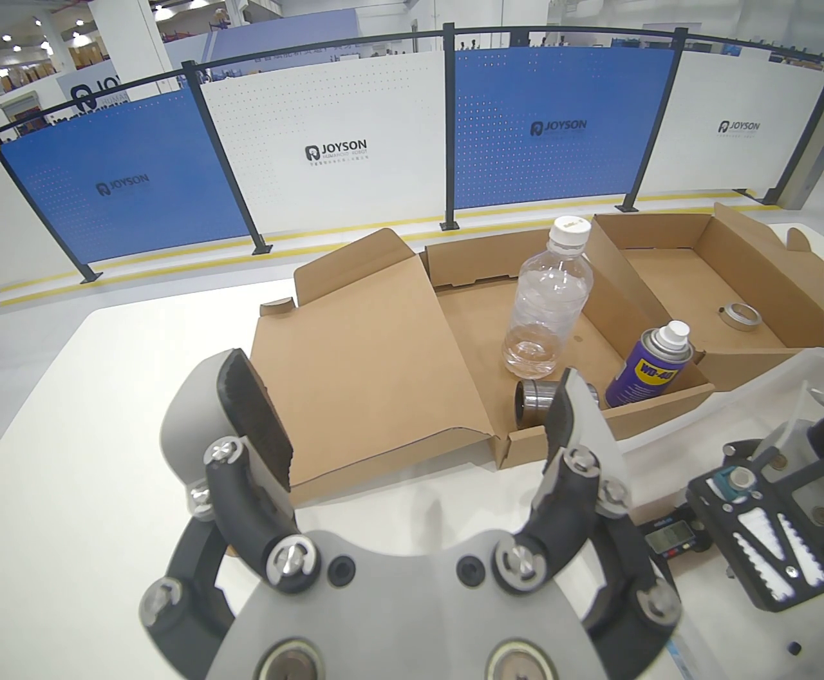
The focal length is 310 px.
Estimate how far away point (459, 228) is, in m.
2.244
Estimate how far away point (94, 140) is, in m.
1.700
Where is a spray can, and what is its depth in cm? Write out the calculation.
Pixel: (662, 353)
Endpoints: (632, 351), (668, 383)
Size in pixels = √((668 − 632)² + (383 − 351)²) = 48 px
Real size ≈ 4.2 cm
Depth = focal length × real size / size in pixels = 310 × 4.2 / 48 = 27.1 cm
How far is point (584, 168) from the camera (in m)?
2.111
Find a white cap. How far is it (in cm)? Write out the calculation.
Pixel: (570, 230)
Endpoints: (552, 227), (588, 234)
Size in pixels = √((588 − 552)² + (234 − 227)²) = 37 px
Real size ≈ 2.9 cm
Depth = focal length × real size / size in pixels = 310 × 2.9 / 37 = 24.3 cm
